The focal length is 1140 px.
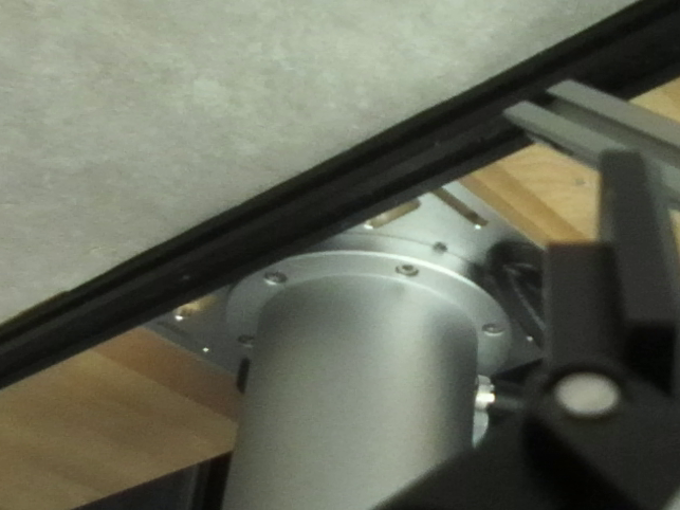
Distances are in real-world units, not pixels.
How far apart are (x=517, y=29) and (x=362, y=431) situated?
0.17 metres

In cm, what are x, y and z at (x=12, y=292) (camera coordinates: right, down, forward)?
(-14.3, 1.6, 52.9)

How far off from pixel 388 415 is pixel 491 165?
0.11 meters

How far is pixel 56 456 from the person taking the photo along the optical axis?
0.67 m

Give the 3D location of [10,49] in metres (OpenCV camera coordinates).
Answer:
(-0.111, -0.070, 0.400)

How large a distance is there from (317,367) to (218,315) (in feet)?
0.22

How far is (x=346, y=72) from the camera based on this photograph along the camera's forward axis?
1.264 ft

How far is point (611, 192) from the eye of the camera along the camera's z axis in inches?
5.42

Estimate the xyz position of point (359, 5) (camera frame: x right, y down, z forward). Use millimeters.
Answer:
(6, -79, 360)

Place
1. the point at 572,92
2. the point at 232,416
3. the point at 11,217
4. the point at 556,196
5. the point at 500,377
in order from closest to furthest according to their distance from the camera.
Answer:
the point at 572,92 < the point at 556,196 < the point at 11,217 < the point at 500,377 < the point at 232,416

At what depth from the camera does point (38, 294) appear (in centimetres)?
52.9

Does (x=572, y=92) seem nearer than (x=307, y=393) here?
Yes

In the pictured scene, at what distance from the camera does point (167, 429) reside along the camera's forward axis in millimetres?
625

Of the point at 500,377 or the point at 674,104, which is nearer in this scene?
the point at 674,104

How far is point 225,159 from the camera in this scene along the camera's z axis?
0.43 m

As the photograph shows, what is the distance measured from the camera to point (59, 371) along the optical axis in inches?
22.94

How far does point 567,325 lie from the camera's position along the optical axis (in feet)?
0.41

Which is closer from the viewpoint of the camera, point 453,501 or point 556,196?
point 453,501

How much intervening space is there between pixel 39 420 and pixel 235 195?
0.796ft

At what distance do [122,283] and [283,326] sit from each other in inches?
2.87

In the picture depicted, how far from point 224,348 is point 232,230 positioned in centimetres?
8.1

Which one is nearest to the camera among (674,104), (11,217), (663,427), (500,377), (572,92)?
(663,427)

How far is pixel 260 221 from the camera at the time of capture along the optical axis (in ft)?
1.46
